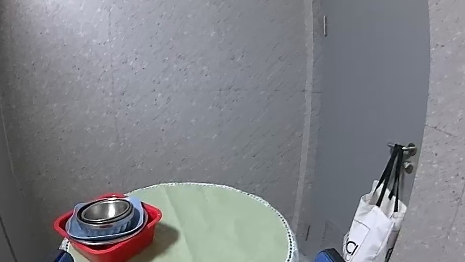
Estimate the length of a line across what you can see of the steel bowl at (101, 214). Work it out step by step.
Actual size ≈ 15.1 cm
Edge pixels: (78, 220), (133, 206)
Size in pixels = √((133 - 78)² + (220 - 206)²) = 57 px
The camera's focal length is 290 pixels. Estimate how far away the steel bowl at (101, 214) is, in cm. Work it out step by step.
Distance = focal length × actual size / size in pixels = 290 × 15.1 / 57 = 76.8 cm
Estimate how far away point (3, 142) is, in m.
1.659
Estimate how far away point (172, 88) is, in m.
1.760
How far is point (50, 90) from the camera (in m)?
1.653
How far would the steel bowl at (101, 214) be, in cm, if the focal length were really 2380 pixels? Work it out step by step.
Distance = focal length × actual size / size in pixels = 2380 × 15.1 / 57 = 630.5 cm
